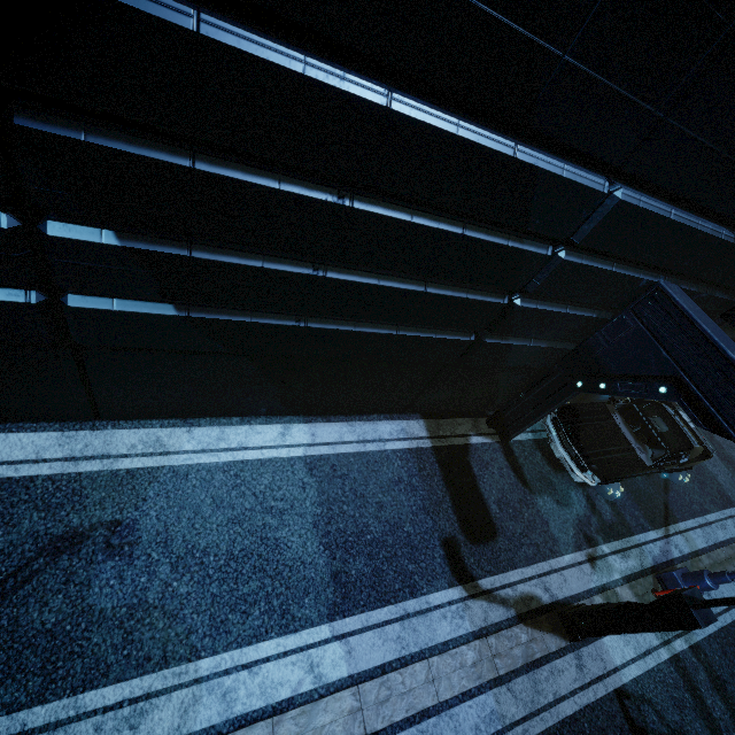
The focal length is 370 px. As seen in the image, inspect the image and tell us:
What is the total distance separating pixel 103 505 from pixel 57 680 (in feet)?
6.72

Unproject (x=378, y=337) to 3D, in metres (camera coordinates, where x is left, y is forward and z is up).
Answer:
(-0.17, 5.78, 0.48)

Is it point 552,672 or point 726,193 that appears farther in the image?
point 552,672

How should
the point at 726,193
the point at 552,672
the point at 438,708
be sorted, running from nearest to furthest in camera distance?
the point at 726,193 → the point at 438,708 → the point at 552,672

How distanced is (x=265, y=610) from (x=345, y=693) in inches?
63.6

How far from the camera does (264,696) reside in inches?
197

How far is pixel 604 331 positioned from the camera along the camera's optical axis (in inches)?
278

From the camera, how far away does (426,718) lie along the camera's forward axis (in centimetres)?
555

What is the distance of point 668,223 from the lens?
5203mm

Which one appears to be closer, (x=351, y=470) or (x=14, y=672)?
(x=14, y=672)

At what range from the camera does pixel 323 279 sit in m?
4.56

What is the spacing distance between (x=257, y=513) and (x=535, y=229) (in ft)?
20.1

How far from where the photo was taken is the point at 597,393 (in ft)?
24.2

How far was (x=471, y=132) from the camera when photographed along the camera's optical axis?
354 cm

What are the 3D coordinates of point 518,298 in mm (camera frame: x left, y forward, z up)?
(-2456, 5977, 1130)

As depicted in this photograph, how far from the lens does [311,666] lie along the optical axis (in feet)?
17.6

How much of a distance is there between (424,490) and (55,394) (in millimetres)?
6691

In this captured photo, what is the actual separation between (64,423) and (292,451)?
3.77 metres

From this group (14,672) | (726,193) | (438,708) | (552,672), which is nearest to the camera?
(14,672)

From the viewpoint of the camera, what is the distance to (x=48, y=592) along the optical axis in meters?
4.81

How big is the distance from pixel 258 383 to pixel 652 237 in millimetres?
6522

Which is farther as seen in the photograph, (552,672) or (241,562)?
(552,672)

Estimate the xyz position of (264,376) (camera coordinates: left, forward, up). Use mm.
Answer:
(1758, 6285, -147)
